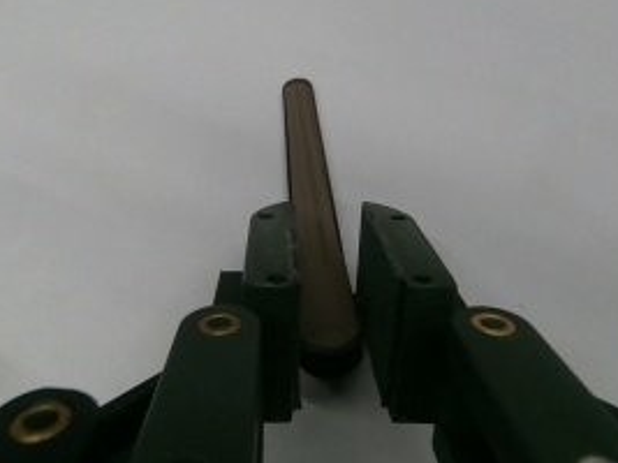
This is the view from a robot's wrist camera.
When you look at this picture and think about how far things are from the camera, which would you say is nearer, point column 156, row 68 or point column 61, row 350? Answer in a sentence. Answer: Between point column 156, row 68 and point column 61, row 350, the one that comes first in depth is point column 61, row 350.
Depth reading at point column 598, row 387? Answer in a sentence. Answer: The estimated depth of point column 598, row 387 from the camera is 0.109 meters.
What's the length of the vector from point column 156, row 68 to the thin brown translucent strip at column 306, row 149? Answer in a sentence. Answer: The real-world distance between point column 156, row 68 and the thin brown translucent strip at column 306, row 149 is approximately 0.051 meters.
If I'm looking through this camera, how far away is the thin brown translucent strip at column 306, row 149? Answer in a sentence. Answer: The distance between the lens and the thin brown translucent strip at column 306, row 149 is 0.125 meters.
